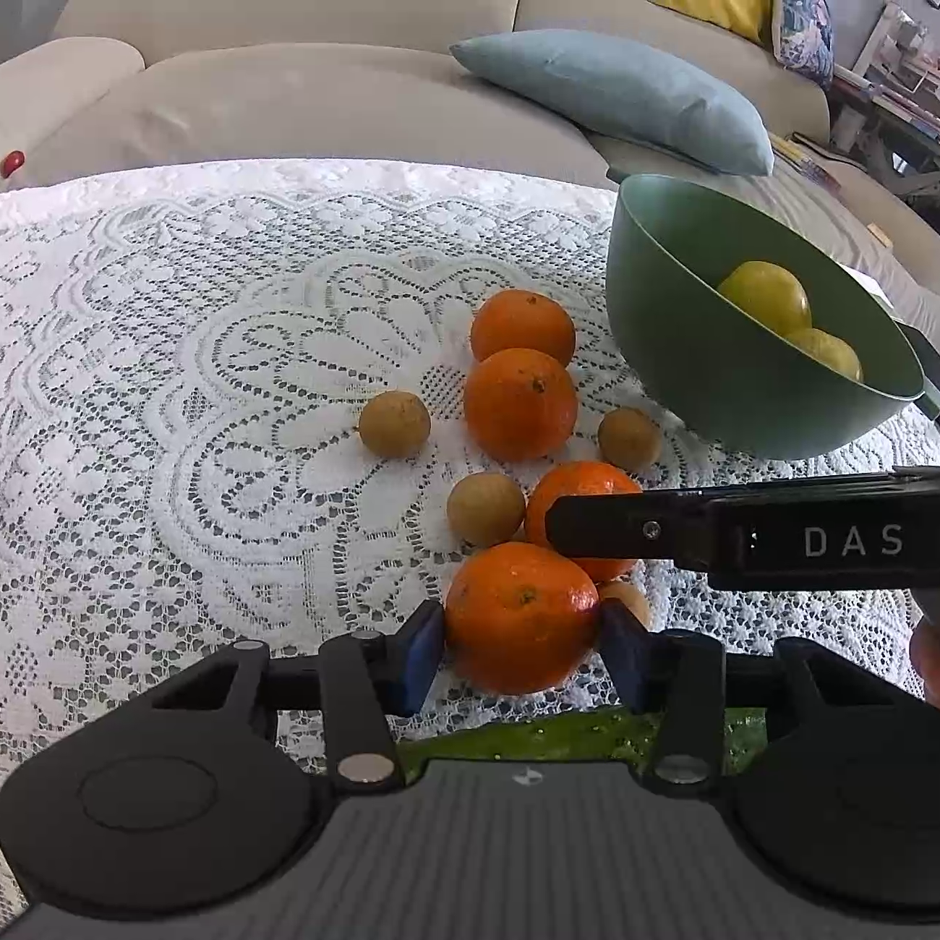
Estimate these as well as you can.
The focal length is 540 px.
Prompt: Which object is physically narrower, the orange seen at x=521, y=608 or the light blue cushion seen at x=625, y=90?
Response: The orange.

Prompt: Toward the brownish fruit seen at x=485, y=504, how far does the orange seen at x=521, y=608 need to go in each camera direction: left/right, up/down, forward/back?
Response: Left 1.3 centimeters, up 2.5 centimeters, forward 4.6 centimeters.

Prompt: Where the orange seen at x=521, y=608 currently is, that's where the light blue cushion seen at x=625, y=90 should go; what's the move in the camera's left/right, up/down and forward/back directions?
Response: Left 12.8 centimeters, down 53.4 centimeters, back 41.3 centimeters.

